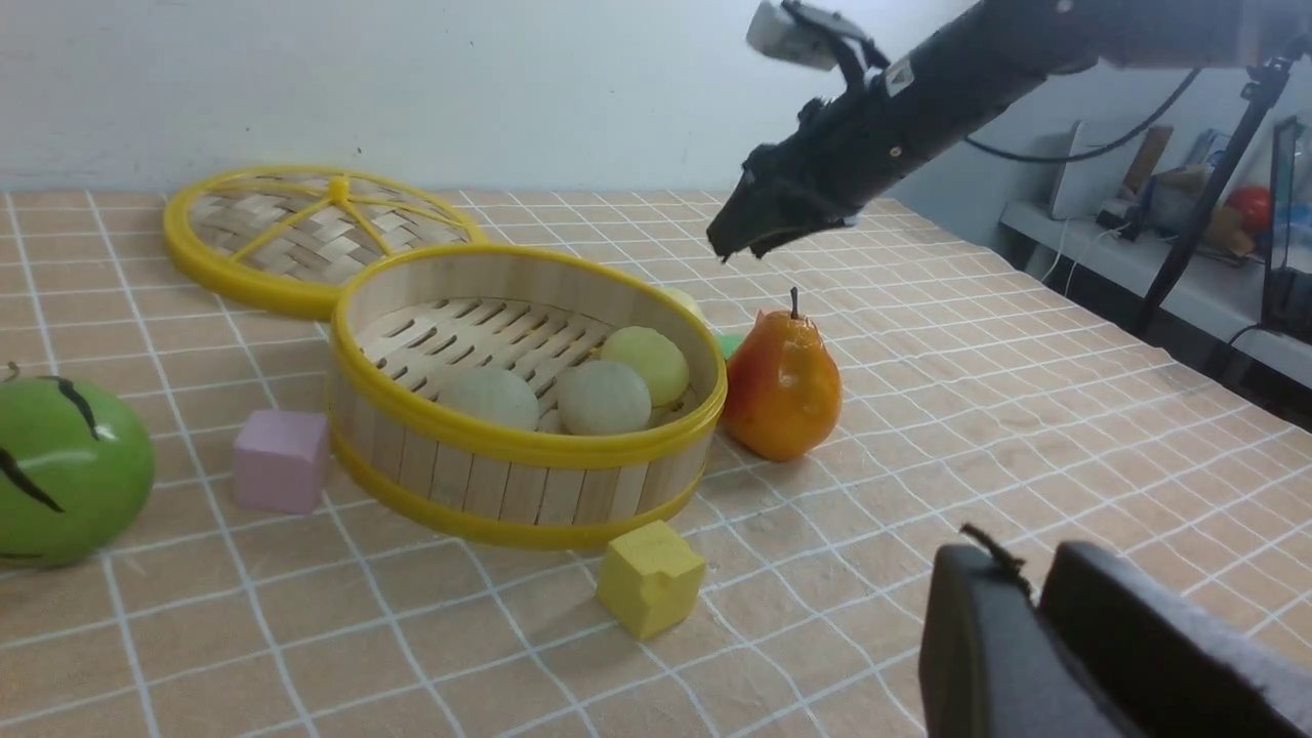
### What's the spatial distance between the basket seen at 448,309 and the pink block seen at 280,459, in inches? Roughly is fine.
8 inches

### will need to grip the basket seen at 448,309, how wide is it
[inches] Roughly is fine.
8 inches

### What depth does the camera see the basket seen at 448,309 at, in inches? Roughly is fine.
23 inches

